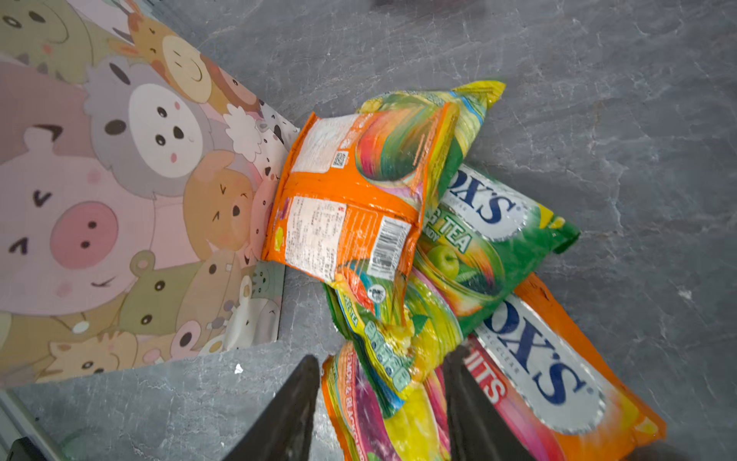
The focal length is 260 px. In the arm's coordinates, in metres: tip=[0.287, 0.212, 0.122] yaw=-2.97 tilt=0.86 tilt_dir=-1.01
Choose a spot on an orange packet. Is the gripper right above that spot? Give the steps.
Orange packet: at (357, 193)
Spot straight below the gripper: (420, 348)
Gap right in the image ≈ -0.030 m
Gap up in the image ≈ 0.086 m
Image right, in the arm's axes = (cos(yaw), sin(yaw)) = (cos(-2.97), sin(-2.97)) = (-0.985, -0.171)
Image up, in the arm's axes = (-sin(yaw), cos(yaw)) = (0.171, -0.985)
Move = gap right × image right + gap up × image up = -0.030 × (-0.985, -0.171) + 0.086 × (0.171, -0.985) = (0.044, -0.080) m
Target = tip + move = (0.287, 0.212) + (0.044, -0.080) = (0.331, 0.132) m
Distance to move = √(0.044² + (-0.080)²) = 0.091 m
Lined up (within 0.02 m)? 0.091 ≥ 0.02, so no
